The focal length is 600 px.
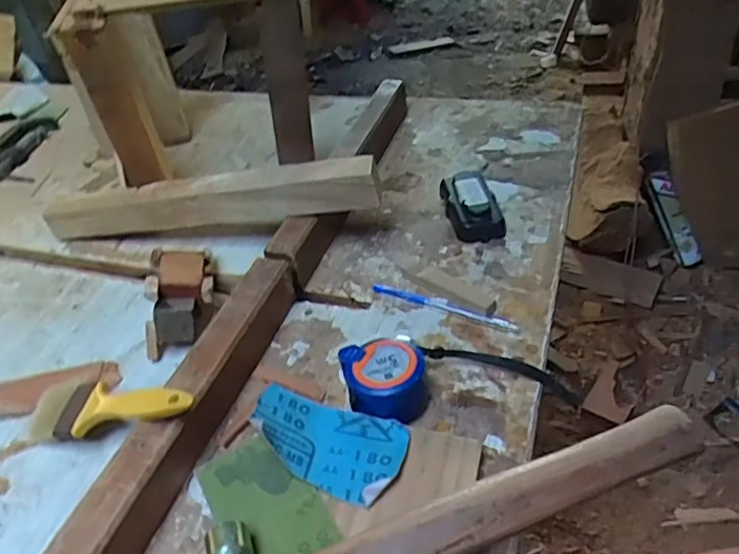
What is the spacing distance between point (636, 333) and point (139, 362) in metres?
1.25

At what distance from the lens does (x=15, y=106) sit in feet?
3.39

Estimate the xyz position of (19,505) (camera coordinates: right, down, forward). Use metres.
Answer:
(-0.258, 0.168, 0.445)

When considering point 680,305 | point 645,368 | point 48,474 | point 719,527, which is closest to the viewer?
point 48,474

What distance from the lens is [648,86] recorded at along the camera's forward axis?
178.9cm

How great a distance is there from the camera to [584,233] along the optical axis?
5.203ft

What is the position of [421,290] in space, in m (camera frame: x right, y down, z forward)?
(0.048, 0.013, 0.563)

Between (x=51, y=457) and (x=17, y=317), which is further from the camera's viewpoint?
(x=17, y=317)

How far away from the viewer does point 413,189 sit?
702 millimetres

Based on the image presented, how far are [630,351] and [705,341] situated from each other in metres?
0.17

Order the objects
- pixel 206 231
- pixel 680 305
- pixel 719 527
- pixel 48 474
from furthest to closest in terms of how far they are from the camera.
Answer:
pixel 680 305 > pixel 719 527 > pixel 206 231 > pixel 48 474

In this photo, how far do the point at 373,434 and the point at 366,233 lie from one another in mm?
272

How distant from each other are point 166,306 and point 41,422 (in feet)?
0.42

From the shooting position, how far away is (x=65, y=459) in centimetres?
46.7

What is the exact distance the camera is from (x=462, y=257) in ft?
1.97

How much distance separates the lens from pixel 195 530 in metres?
0.41

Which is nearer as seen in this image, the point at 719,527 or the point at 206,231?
the point at 206,231

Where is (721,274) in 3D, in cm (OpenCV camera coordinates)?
(88.6, -0.5, 152.1)

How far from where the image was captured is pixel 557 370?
138.3 cm

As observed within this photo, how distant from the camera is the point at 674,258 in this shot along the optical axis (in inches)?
63.28

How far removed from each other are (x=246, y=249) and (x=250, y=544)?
37.0 cm

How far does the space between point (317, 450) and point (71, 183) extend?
0.62 meters

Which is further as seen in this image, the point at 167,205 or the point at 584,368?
the point at 584,368
